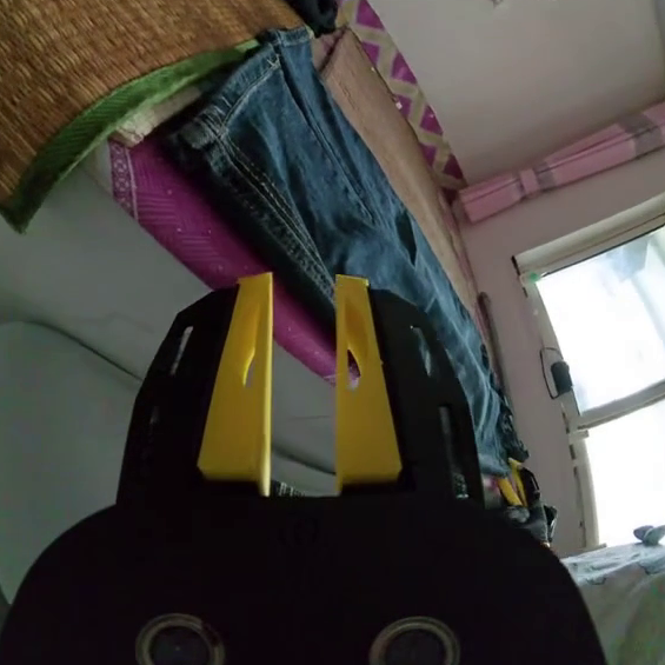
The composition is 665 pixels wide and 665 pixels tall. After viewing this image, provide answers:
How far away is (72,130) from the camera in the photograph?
3.63 inches

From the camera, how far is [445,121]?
1.90 m

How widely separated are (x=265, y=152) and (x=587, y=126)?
288.1 centimetres

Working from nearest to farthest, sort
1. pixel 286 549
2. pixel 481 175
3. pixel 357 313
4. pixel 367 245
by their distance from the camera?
1. pixel 286 549
2. pixel 357 313
3. pixel 367 245
4. pixel 481 175

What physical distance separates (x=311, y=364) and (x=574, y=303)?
6.770 ft

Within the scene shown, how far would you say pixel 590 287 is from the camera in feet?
5.50

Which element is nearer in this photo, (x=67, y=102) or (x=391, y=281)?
(x=67, y=102)

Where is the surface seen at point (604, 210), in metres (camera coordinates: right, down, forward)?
(1.789, -0.700, 1.652)

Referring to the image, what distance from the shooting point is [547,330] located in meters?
1.62

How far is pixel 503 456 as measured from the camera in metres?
0.79

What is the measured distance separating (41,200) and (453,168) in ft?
8.43

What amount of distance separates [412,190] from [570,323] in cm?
145.9

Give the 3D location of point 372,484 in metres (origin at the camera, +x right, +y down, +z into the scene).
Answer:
(0.009, 0.032, 0.068)

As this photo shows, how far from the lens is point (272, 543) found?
5.1 centimetres

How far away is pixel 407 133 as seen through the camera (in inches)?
55.98

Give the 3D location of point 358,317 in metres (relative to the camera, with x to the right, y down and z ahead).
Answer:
(0.008, -0.005, 0.104)

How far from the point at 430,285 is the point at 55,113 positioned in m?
0.61

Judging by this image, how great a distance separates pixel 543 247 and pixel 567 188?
55.5 centimetres

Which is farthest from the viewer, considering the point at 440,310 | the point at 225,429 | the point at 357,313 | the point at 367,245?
the point at 440,310

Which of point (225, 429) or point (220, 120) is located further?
point (220, 120)

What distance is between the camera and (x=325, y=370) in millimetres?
247

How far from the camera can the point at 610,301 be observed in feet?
5.18

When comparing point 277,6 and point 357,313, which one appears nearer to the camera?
point 357,313
